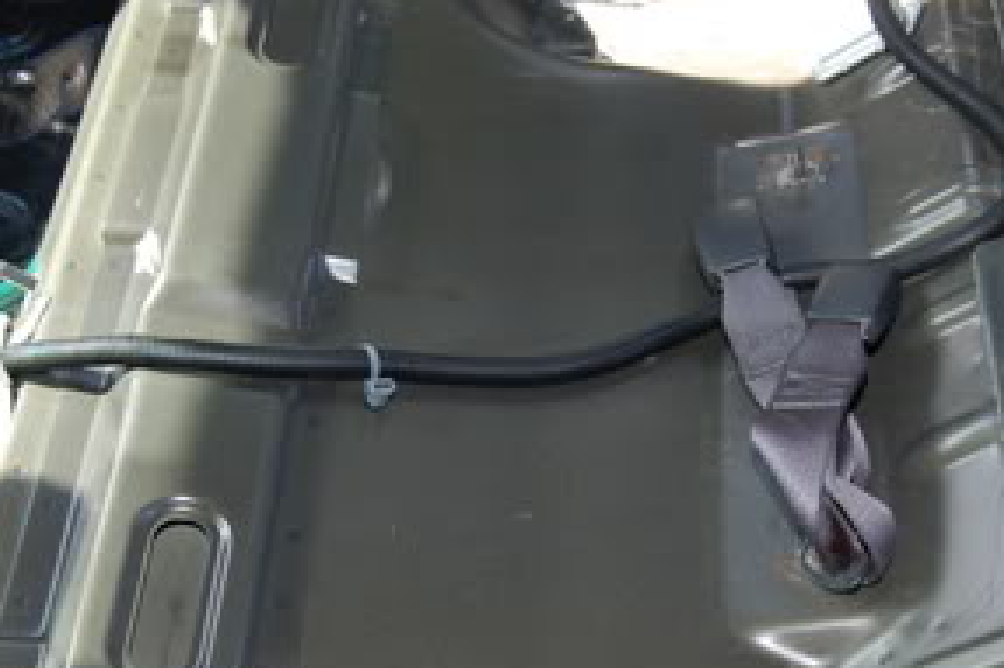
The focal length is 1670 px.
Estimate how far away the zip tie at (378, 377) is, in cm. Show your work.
Endpoints: (368, 343), (377, 411)
Physical size ≈ 4.8 cm
Size in pixels = sqrt((377 - 368)^2 + (411 - 343)^2) = 69 px
Depth = focal length * physical size / size in pixels = 1670 * 4.8 / 69 = 116.2 cm
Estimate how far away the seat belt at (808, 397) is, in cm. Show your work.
Endpoints: (749, 204), (854, 592)
Physical size ≈ 27.6 cm
Size in pixels = sqrt((854 - 749)^2 + (592 - 204)^2) = 402 px
Depth = focal length * physical size / size in pixels = 1670 * 27.6 / 402 = 114.7 cm
